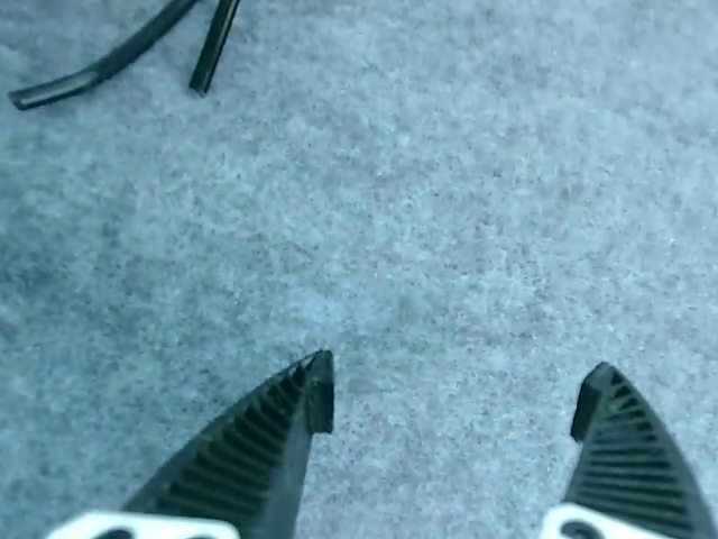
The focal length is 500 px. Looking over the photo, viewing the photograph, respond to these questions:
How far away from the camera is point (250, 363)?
139 mm

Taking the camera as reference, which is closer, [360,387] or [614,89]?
[360,387]

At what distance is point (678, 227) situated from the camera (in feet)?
0.612

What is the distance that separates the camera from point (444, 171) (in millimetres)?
168

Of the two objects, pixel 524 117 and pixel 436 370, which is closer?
pixel 436 370

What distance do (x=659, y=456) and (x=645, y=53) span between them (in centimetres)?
17.4

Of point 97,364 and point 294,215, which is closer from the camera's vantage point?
point 97,364

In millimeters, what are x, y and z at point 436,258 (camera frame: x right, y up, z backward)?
(21, 4, -160)

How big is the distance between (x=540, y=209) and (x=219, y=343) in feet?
0.370

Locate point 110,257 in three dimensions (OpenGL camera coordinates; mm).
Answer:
(-70, 4, -137)

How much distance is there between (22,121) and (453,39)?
0.138 m

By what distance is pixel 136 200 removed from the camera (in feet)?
0.466

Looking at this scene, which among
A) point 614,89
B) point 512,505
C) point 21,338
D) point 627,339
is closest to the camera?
point 21,338

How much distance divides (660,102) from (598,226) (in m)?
0.063

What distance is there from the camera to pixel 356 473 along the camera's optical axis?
0.140m

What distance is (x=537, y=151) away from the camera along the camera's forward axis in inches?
7.03

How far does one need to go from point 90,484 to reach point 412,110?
0.466 ft

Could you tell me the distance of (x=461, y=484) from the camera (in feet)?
0.481

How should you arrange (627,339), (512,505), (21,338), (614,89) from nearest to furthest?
(21,338), (512,505), (627,339), (614,89)

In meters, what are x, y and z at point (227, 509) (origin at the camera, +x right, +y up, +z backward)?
(-0.022, -0.037, -0.079)

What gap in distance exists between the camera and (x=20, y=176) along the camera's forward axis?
0.136 metres

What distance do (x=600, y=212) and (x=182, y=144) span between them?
14.1cm

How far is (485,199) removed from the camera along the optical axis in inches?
6.65
